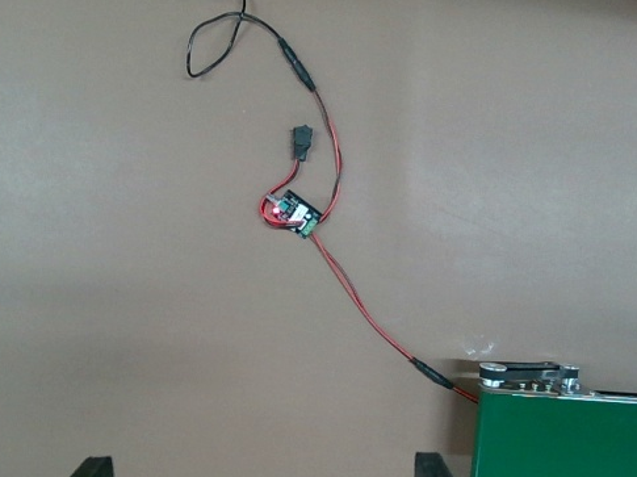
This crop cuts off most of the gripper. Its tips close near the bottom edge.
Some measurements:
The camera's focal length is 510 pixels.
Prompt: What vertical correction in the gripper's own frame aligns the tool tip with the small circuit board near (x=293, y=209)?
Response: 0.098 meters up.

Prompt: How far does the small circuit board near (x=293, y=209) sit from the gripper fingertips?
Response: Approximately 0.432 meters.

